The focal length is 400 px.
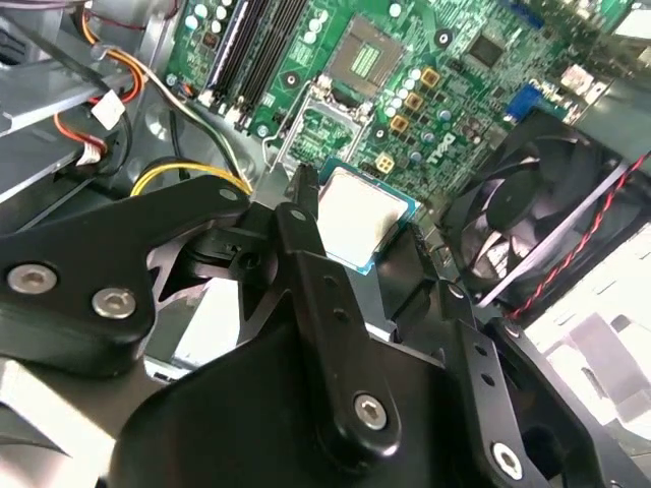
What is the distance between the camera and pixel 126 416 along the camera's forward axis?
60 millimetres

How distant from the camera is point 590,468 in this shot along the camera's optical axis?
8.0cm

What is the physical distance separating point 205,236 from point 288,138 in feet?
0.704

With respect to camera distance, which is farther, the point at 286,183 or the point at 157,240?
the point at 286,183

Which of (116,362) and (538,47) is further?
(538,47)

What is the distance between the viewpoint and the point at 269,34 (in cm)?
26.3

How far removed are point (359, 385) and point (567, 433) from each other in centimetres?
5.7

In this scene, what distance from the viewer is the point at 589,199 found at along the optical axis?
0.169m

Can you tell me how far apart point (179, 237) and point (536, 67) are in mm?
282

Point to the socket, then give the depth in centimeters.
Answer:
(365, 53), 27.2 centimeters

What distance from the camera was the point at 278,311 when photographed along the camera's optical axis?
9.1 cm

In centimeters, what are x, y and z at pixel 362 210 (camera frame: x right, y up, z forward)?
(1.4, 1.1, 14.7)

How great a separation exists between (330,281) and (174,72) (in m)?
0.257

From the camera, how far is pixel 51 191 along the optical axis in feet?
0.820

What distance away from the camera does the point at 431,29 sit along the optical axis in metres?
0.264

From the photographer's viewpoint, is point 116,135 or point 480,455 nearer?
point 480,455

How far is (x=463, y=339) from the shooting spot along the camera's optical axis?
0.094m

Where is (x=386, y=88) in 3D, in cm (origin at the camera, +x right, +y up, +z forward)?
(4.3, 10.8, 28.3)
